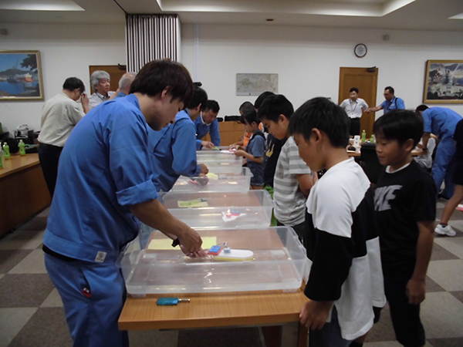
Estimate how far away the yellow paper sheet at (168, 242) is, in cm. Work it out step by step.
Opposite edges: (148, 245), (216, 242)
True span ≈ 25.8 cm
Apparent span = √((216 − 148)² + (245 − 242)²) = 68 px
Focal length ≈ 310 px
Depth = focal length × true span ÷ apparent span = 310 × 25.8 ÷ 68 = 117.6 cm
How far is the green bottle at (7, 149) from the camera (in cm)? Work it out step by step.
Opposite edges: (5, 141), (7, 158)
True span ≈ 20.6 cm
Apparent span = √((7 − 5)² + (158 − 141)²) = 17 px
Depth = focal length × true span ÷ apparent span = 310 × 20.6 ÷ 17 = 375.6 cm
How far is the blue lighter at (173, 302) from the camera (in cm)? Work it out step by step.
Opposite edges: (156, 301), (190, 301)
True span ≈ 9.5 cm
Apparent span = 190 − 156 = 34 px
Depth = focal length × true span ÷ apparent span = 310 × 9.5 ÷ 34 = 86.6 cm
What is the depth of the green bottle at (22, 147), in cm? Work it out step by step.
Opposite edges: (21, 139), (22, 155)
True span ≈ 20.7 cm
Apparent span = √((22 − 21)² + (155 − 139)²) = 16 px
Depth = focal length × true span ÷ apparent span = 310 × 20.7 ÷ 16 = 401.1 cm
